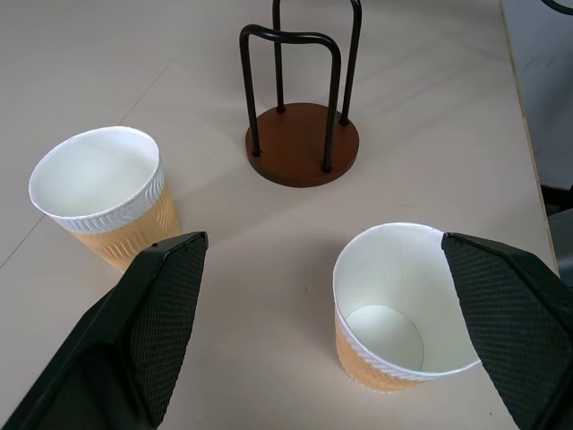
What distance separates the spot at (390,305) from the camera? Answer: Maybe 0.220 m.
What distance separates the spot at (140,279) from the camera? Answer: Maybe 0.068 m.
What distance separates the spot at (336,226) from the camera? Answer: Maybe 0.286 m.
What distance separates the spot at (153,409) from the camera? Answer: Maybe 0.068 m.
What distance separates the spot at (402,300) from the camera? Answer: Maybe 0.212 m.
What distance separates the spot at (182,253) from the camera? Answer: Maybe 0.083 m.
